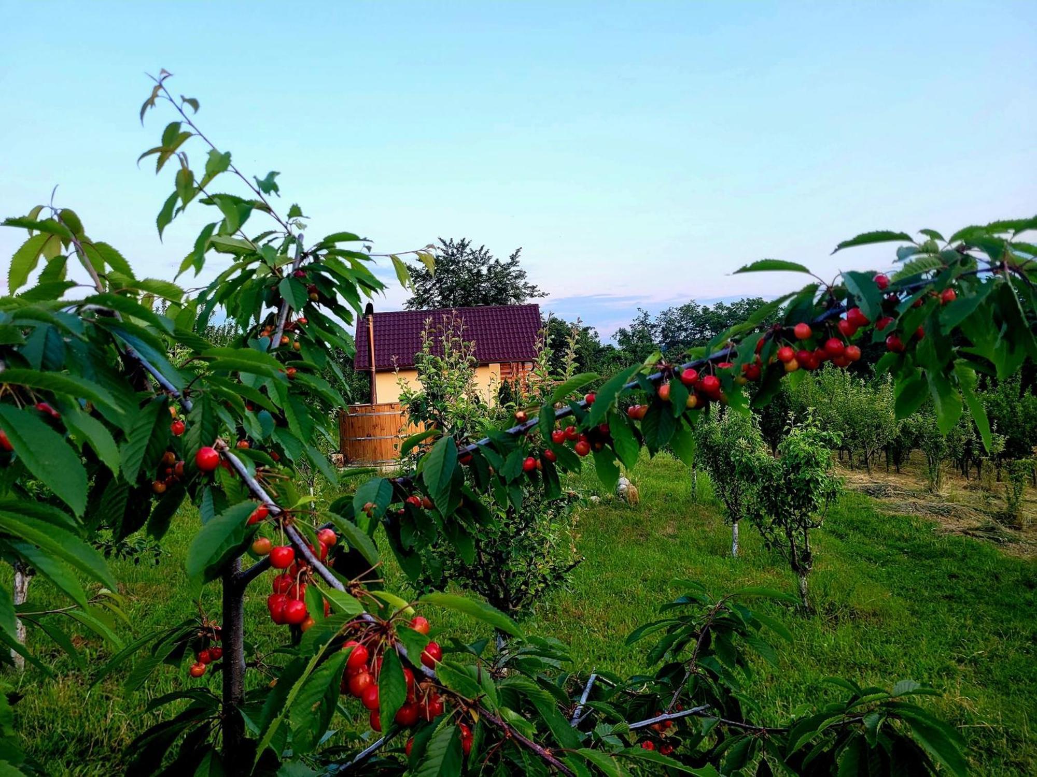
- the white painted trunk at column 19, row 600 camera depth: 17 feet
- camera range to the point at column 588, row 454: 8 feet
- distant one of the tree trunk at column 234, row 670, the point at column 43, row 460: the tree trunk at column 234, row 670
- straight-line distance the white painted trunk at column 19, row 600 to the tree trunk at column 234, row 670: 12 feet
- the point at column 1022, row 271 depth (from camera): 7 feet
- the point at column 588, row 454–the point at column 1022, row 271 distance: 4 feet
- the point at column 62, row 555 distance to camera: 6 feet
